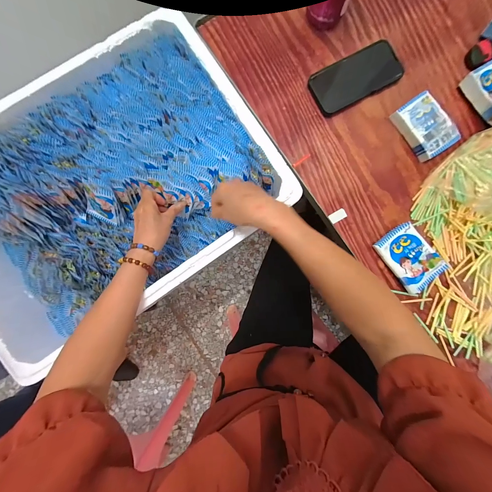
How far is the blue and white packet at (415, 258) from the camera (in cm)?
39.6
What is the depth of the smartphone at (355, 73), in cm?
41.6
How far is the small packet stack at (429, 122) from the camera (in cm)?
40.6
